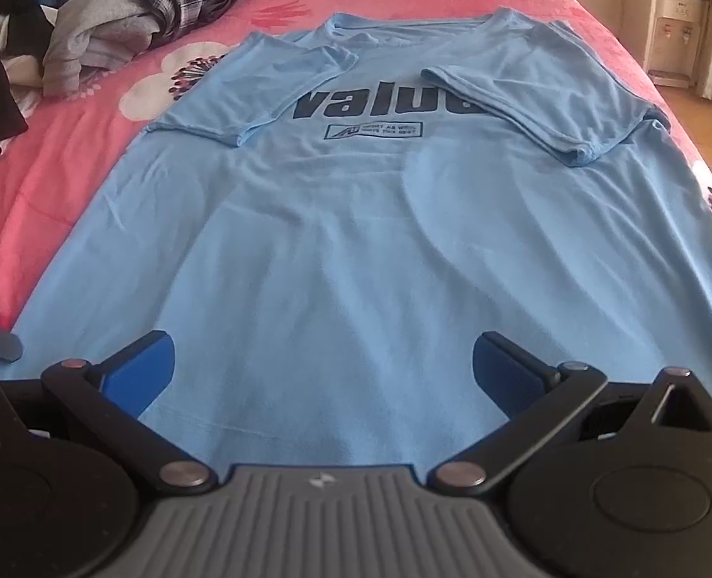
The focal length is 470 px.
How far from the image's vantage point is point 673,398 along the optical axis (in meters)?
0.08

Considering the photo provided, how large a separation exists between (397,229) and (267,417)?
0.13 metres

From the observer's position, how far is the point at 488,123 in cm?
33.1

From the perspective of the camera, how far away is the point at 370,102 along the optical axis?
0.38 meters

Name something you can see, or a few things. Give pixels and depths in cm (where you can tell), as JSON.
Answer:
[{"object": "water dispenser", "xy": [668, 21]}, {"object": "light blue T-shirt", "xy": [376, 247], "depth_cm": 26.6}, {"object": "pink bed cover", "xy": [61, 178], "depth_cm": 36.5}]

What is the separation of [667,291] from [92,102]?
0.60 m

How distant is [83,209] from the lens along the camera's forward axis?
1.086ft

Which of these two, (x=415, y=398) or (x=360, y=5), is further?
(x=360, y=5)

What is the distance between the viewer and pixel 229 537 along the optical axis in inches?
1.89

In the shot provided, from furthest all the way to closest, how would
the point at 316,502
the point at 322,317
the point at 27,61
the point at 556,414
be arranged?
the point at 27,61 > the point at 322,317 > the point at 556,414 > the point at 316,502

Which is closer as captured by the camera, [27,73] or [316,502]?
[316,502]

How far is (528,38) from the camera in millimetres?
410

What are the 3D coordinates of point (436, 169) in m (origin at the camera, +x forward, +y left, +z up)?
(0.304, -0.054, 0.079)

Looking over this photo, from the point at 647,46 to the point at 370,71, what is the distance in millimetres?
1451

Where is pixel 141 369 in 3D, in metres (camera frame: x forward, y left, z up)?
(0.106, 0.052, -0.021)

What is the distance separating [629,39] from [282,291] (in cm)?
179.1

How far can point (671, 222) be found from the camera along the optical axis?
239 millimetres

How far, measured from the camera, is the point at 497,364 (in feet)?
0.39
